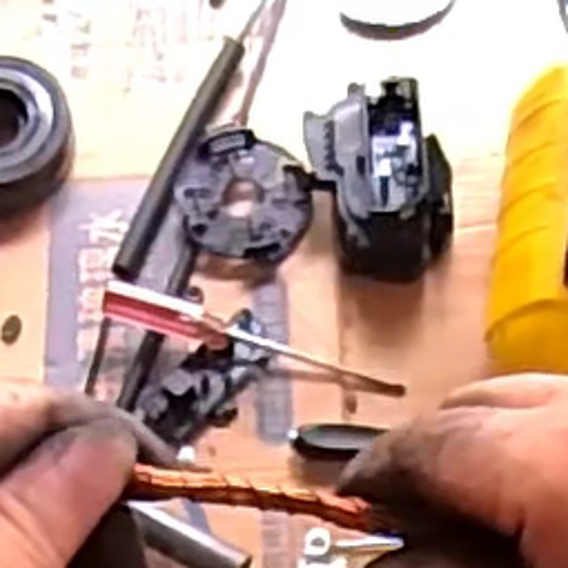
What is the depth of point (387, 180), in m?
0.84
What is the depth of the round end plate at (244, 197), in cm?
91.0
